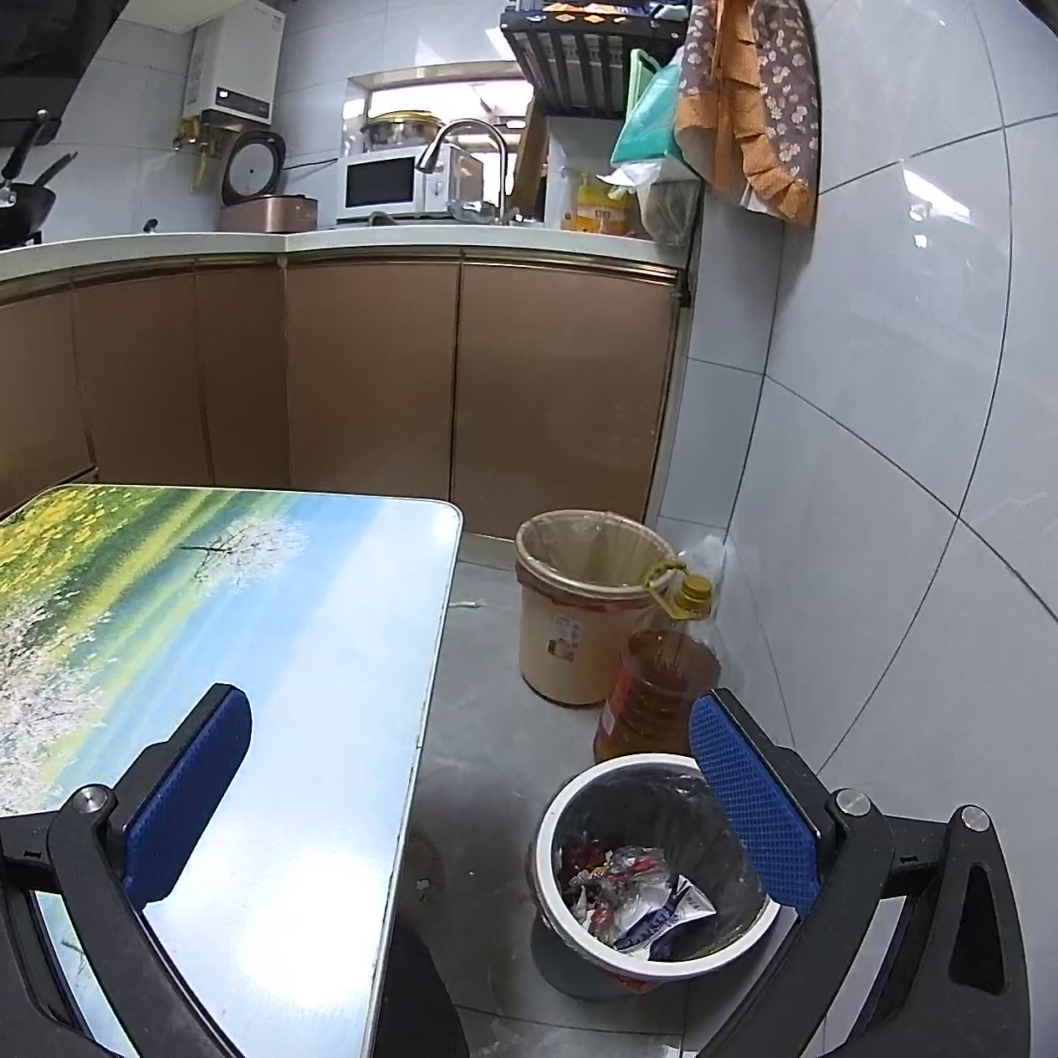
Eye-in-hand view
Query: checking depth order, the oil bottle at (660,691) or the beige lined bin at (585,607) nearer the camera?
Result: oil bottle
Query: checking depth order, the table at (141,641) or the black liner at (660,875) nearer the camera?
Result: table
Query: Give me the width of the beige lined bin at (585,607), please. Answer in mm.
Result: 202
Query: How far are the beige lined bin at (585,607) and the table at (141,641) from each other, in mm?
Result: 603
